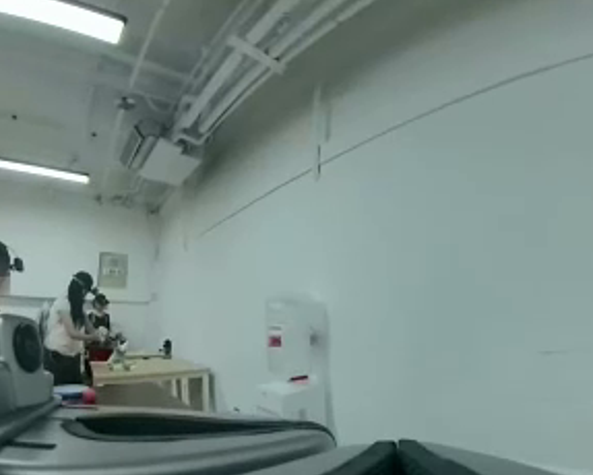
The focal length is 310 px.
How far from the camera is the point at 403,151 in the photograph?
4.741 ft

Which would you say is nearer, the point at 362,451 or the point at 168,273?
the point at 362,451

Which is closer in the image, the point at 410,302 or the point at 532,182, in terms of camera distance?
the point at 532,182

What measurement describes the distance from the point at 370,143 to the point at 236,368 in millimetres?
2012

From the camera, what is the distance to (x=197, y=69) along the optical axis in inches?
106.67

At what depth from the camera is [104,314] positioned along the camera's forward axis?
4.607 m

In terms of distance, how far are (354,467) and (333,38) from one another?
266.2 centimetres

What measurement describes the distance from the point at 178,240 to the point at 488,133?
4017mm

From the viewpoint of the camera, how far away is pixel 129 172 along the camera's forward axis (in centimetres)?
451.8

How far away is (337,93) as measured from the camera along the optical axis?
2.003 metres

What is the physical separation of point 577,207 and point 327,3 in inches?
61.18

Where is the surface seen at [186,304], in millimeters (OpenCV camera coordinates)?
(-1308, 755, 3718)

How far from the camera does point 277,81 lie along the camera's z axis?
278.5 cm

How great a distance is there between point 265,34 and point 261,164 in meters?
1.078

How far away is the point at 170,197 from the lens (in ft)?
16.832

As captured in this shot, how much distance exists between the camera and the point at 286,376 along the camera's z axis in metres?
1.564

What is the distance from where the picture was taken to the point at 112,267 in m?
5.133

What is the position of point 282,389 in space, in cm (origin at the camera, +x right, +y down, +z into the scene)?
(-10.3, 76.6, 151.2)

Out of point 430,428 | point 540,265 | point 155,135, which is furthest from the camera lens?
point 155,135

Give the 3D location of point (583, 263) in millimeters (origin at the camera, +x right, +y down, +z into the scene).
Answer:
(892, 53, 710)

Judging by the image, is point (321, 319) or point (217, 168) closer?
point (321, 319)

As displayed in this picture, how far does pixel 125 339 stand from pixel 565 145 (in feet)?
18.076

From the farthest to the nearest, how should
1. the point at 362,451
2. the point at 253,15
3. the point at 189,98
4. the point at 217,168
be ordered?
the point at 217,168, the point at 189,98, the point at 253,15, the point at 362,451
